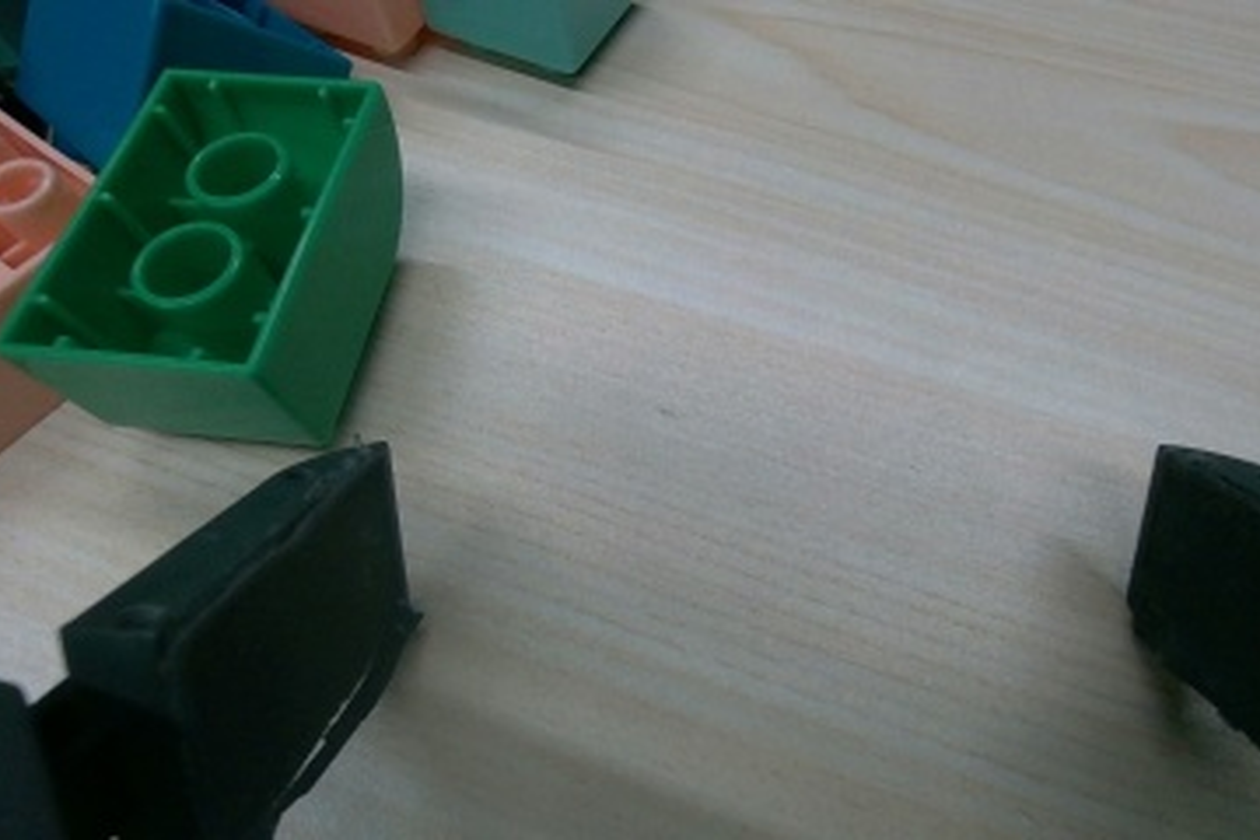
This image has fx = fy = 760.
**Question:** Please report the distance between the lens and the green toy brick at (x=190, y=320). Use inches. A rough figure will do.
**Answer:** 4

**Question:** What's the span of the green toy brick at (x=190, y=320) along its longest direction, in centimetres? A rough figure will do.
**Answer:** 5

